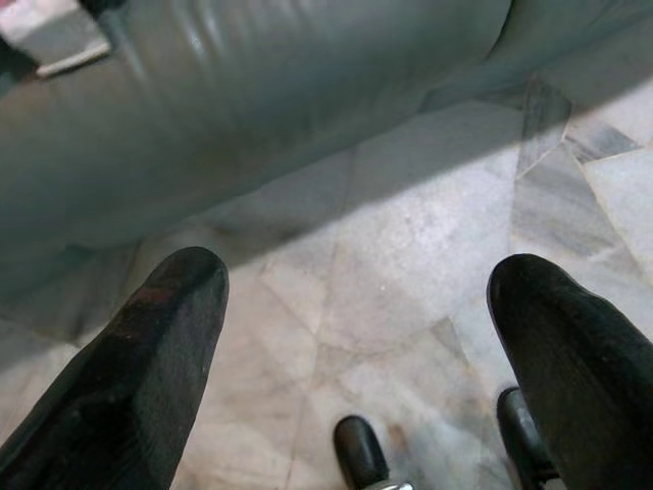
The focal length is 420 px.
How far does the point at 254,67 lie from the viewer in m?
0.324

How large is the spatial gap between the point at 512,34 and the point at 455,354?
47.2cm

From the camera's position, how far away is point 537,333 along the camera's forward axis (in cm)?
8.1

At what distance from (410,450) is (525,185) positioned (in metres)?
0.489

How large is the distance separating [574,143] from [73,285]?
950 millimetres

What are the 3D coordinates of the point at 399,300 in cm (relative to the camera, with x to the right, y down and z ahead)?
(11.6, 9.4, 69.1)

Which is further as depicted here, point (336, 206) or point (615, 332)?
point (336, 206)

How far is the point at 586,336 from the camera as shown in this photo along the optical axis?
0.224 ft

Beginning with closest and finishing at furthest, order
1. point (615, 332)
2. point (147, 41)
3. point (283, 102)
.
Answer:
1. point (615, 332)
2. point (147, 41)
3. point (283, 102)

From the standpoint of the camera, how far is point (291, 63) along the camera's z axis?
330 mm

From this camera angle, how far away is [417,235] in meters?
0.712

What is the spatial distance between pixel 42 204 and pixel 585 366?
0.395 meters

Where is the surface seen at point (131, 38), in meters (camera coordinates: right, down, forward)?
(-0.144, -0.150, 0.300)

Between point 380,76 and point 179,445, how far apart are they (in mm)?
356

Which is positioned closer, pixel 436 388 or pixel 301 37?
pixel 301 37

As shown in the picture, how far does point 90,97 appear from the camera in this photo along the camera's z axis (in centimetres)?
30.5

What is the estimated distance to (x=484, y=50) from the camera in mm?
405

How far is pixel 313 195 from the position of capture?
0.726m

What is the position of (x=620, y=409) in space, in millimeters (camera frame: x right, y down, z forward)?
(42, 24, 59)

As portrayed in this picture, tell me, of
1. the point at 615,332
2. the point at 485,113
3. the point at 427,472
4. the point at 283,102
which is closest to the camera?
the point at 615,332

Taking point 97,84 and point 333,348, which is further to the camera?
point 333,348

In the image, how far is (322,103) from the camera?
0.369 m

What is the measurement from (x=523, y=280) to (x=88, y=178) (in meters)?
0.350
